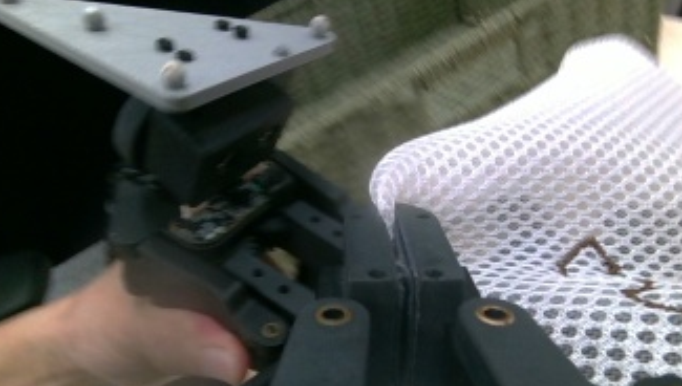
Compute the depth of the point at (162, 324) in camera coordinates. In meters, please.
0.154 m
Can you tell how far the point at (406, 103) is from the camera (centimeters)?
29.7 cm
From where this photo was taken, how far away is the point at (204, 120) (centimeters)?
12.7 cm
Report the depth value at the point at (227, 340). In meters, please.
0.143 m
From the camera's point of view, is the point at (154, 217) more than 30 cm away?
no
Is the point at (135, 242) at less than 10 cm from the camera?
no
